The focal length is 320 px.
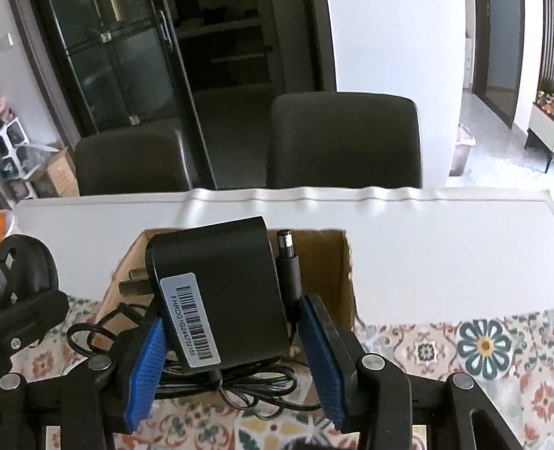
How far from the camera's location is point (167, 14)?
46.04 inches

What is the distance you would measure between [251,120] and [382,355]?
2.532 meters

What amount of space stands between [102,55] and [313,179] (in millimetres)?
1390

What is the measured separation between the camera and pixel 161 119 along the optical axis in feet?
5.292

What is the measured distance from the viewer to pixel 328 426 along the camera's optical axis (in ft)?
1.002

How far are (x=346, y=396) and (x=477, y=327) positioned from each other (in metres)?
0.412

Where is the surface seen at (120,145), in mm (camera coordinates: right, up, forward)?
(-389, 202, 707)

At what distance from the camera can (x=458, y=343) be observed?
0.354 metres

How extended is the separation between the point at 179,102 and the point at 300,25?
0.729m

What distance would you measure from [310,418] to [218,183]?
1787mm

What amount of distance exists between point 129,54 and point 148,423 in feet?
5.363

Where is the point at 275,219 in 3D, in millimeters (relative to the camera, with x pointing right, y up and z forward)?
(-3, 9, 573)

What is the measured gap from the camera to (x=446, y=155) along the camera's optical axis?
143.0 cm

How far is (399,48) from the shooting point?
1.113m

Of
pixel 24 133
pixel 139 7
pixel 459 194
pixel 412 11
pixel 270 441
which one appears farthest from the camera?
pixel 24 133

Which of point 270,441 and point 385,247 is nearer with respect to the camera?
point 270,441

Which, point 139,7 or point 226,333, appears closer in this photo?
point 226,333

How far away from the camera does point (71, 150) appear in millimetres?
1629

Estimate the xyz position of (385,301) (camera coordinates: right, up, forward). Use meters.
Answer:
(0.154, -0.107, 0.422)

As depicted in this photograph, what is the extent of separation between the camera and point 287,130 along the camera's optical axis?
2.455 feet

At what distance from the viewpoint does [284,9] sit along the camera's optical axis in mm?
1232

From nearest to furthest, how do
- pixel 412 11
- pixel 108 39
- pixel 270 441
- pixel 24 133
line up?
pixel 270 441, pixel 412 11, pixel 108 39, pixel 24 133

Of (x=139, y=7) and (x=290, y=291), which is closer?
(x=290, y=291)
